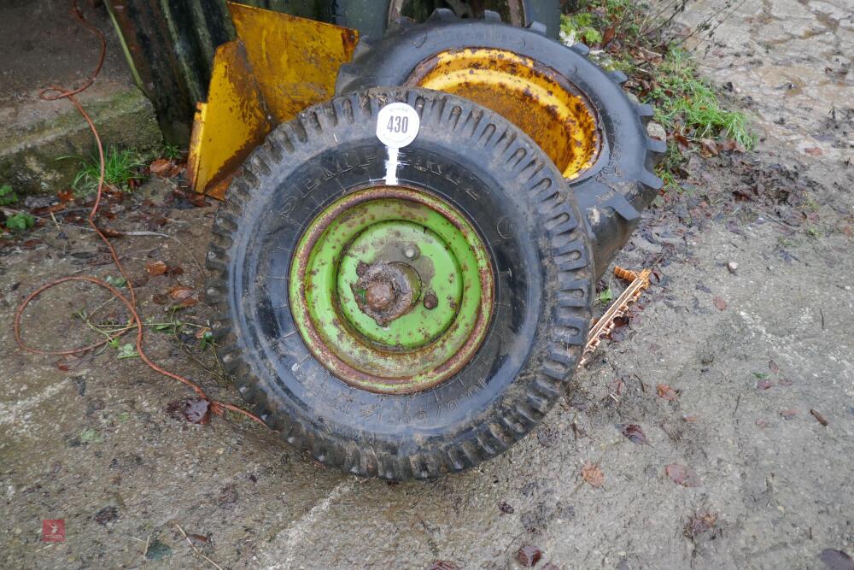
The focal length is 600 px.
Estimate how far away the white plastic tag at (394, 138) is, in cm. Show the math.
Opposite edges: (396, 102), (396, 185)
True size: about 29.3 cm
Size in the image = 185 - 102 = 83 px
Depth = focal length * true size / size in the image = 600 * 29.3 / 83 = 211.8 cm
